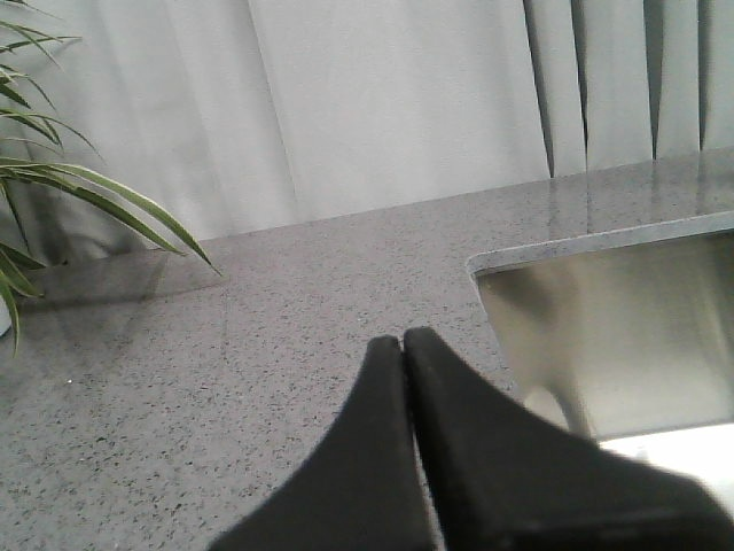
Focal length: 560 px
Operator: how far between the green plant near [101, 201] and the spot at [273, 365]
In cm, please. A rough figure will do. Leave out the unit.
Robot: 34
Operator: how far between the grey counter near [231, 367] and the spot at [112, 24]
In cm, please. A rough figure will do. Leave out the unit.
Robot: 40
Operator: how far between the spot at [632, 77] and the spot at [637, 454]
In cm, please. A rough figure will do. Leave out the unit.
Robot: 35
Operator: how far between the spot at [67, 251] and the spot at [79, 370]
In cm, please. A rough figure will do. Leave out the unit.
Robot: 31
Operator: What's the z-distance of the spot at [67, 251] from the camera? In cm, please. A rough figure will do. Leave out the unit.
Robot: 68
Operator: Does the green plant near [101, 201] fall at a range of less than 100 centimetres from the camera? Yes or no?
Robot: yes
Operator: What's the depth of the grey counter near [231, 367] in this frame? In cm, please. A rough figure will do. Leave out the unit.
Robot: 37
